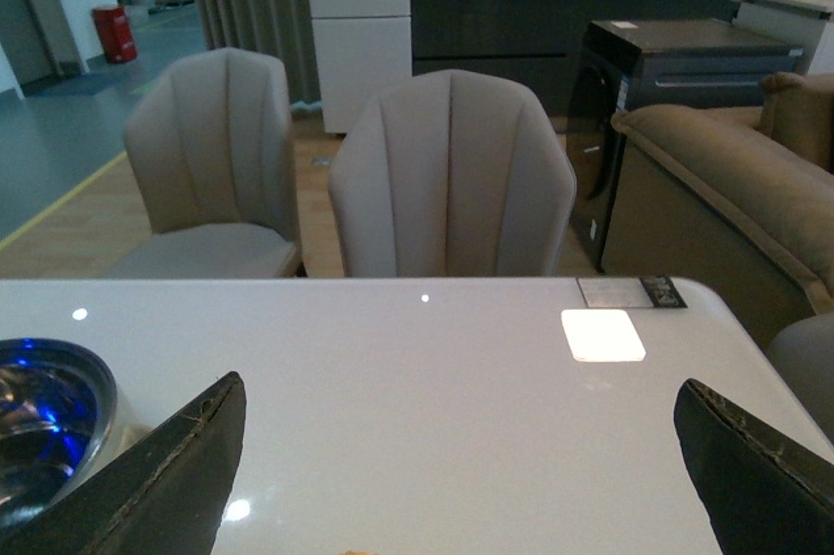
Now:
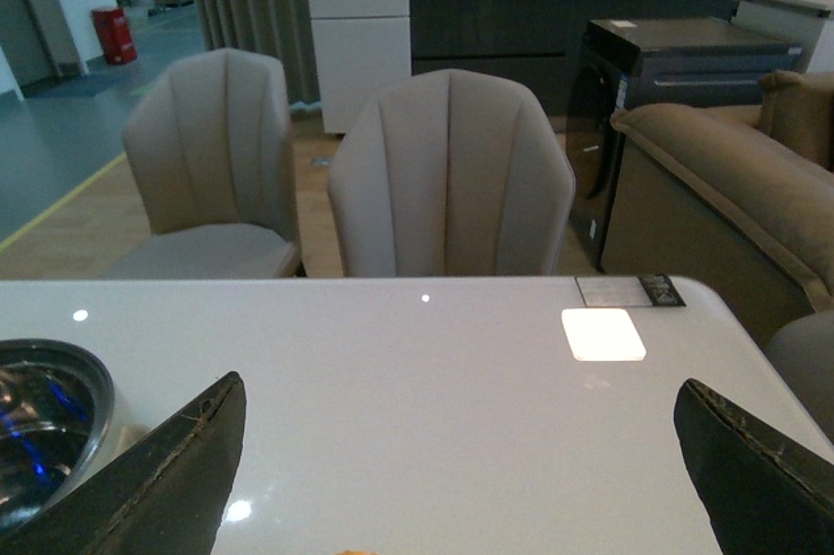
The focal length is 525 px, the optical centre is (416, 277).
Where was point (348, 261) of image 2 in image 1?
[349, 261]
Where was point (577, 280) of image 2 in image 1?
[578, 281]
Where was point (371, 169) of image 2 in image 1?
[372, 170]
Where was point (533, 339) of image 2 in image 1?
[534, 339]
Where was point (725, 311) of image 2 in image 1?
[726, 313]
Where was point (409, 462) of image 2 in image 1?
[410, 462]
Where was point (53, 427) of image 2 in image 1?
[55, 426]
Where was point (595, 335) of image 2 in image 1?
[596, 336]
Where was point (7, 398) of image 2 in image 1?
[9, 397]
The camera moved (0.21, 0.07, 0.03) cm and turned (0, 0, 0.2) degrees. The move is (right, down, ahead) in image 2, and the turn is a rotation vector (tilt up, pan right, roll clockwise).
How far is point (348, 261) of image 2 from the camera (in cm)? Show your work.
Match in image 1: (349, 261)
Lens distortion: small
With the camera's turn undone = (349, 261) rotated by (0, 0, -0.2) degrees = (349, 261)
Parallax in x = 349 − 348 = 1 px, too small to triangulate
Depth ≈ 104.8 cm
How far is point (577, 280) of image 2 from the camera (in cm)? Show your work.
Match in image 1: (578, 281)
Lens distortion: small
With the camera's turn undone = (578, 281) rotated by (0, 0, -0.2) degrees = (578, 280)
Parallax in x = 578 − 577 = 1 px, too small to triangulate
Depth ≈ 78.9 cm
